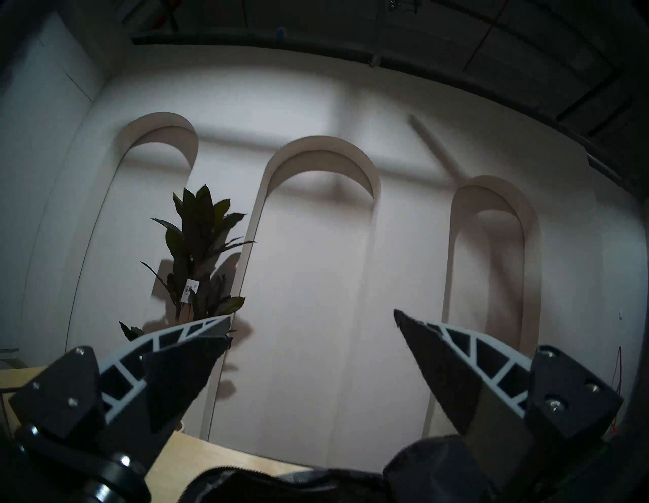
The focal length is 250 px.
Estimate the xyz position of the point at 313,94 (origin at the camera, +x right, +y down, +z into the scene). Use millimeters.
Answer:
(-45, -1170, 1768)

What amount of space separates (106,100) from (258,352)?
7.827 ft

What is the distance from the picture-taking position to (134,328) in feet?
4.120

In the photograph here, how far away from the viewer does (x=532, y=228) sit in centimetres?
170.9

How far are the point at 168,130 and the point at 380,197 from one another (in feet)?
5.796

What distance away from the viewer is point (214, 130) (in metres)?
1.659

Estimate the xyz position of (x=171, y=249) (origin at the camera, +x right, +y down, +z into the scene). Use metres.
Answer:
(-0.770, 0.001, 1.233)

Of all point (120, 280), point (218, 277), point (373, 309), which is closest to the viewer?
point (218, 277)

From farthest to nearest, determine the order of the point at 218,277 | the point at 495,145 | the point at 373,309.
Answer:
the point at 495,145, the point at 373,309, the point at 218,277

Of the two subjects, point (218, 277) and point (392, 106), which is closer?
point (218, 277)

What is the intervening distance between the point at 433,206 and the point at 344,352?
113.6 cm

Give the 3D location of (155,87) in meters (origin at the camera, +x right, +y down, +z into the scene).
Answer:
(-1.328, -1.313, 1.717)

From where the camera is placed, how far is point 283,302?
5.371 ft

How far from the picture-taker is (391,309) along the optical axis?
1465mm

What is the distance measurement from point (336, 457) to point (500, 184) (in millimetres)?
2211

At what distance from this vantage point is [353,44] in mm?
1822

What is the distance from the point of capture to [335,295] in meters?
1.657

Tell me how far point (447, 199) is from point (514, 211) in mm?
766

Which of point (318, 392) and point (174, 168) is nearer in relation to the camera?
point (318, 392)

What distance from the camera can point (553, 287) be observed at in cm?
152.4

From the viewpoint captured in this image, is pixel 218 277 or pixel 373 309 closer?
pixel 218 277

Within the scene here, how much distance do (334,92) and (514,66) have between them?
2.492 m

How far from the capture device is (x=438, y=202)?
162.5cm
